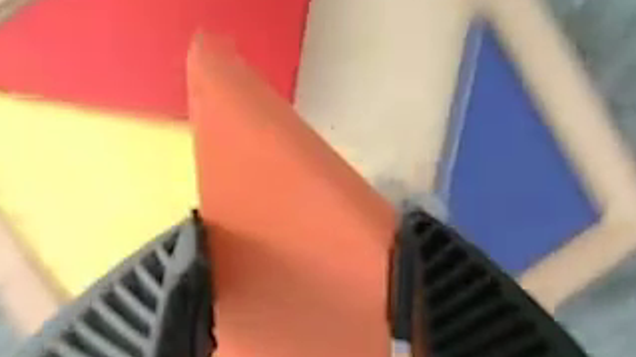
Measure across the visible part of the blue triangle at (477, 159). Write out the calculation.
Actual span ≈ 2.2 cm
Opposite edges: (439, 181), (543, 122)
Span in pixels = √((543 - 439)² + (181 - 122)²) = 120 px
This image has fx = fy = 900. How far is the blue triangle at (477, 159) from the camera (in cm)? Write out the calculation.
Depth = focal length × actual span / span in pixels = 900 × 2.2 / 120 = 16.5 cm
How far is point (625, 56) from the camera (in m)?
0.163
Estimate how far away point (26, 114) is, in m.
0.156
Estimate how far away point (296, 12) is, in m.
0.156
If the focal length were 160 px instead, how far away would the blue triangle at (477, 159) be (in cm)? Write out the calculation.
Depth = focal length × actual span / span in pixels = 160 × 2.2 / 120 = 2.9 cm
